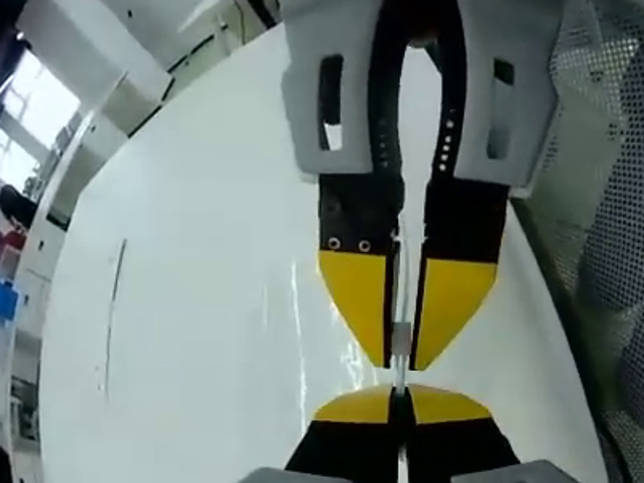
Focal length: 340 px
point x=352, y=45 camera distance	0.079 meters.
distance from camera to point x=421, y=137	0.290 meters.
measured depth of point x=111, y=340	0.460 meters.
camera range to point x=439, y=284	0.098 meters.
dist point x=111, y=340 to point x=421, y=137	0.534 meters.
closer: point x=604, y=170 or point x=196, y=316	Point x=604, y=170.
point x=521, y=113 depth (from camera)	0.073 meters.
